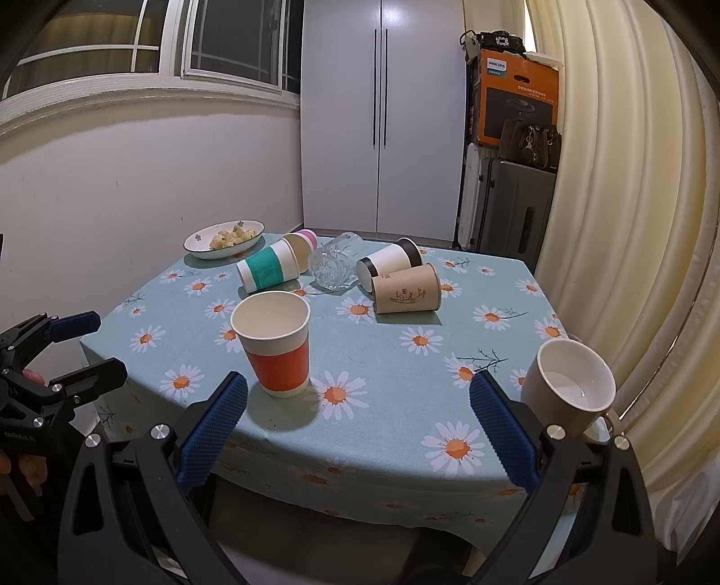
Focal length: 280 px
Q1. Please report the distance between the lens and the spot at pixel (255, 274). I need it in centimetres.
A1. 41.1 centimetres

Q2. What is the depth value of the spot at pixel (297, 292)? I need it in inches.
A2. 17.4 inches

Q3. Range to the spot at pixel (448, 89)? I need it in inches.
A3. 46.1 inches

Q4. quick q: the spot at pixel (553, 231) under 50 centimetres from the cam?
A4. no

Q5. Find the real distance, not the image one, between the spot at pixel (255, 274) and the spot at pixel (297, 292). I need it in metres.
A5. 0.075 metres

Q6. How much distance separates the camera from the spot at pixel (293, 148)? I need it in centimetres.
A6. 151.5 centimetres

